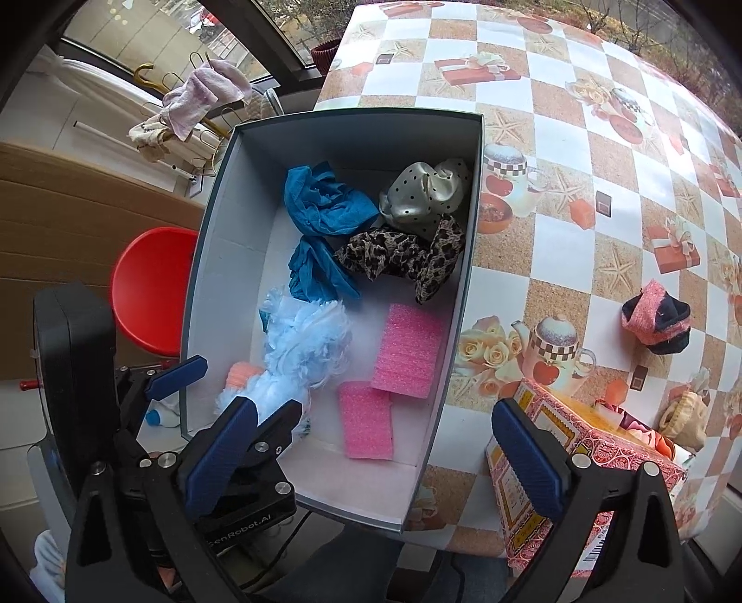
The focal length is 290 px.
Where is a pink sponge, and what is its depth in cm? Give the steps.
Position in the image: (411, 340)
Edges: (381, 344), (436, 357)
Size in pixels = √((436 - 381)² + (357 - 344)²) = 57 px
True size ≈ 4.5 cm
Distance = focal length · true size / size in pixels = 290 · 4.5 / 57 = 22.9 cm
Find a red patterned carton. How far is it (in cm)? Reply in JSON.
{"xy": [524, 528], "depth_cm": 9.8}
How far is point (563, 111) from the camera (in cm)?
20.5
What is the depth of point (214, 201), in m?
0.20
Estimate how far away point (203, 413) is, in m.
0.23
